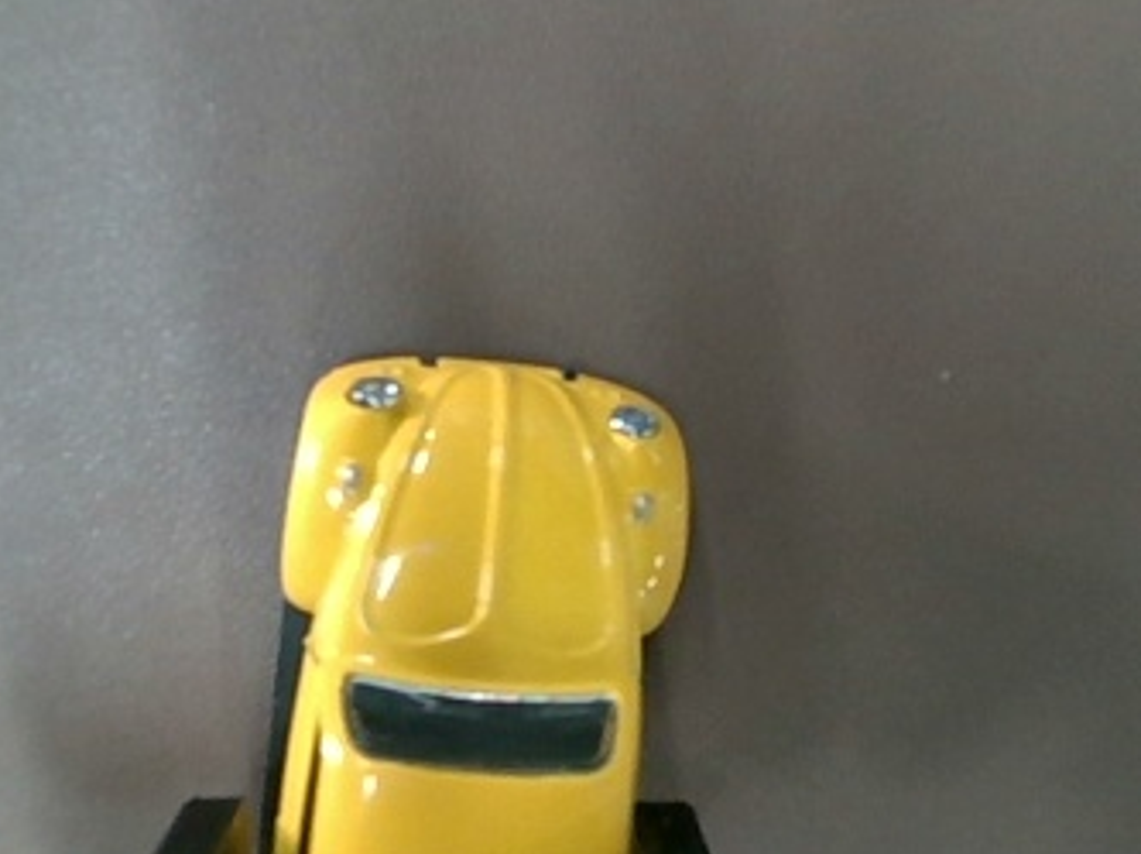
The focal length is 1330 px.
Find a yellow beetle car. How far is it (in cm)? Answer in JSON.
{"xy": [488, 512], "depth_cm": 15.0}
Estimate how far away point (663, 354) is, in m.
0.177
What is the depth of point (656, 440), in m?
0.161
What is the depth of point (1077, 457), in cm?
18.1
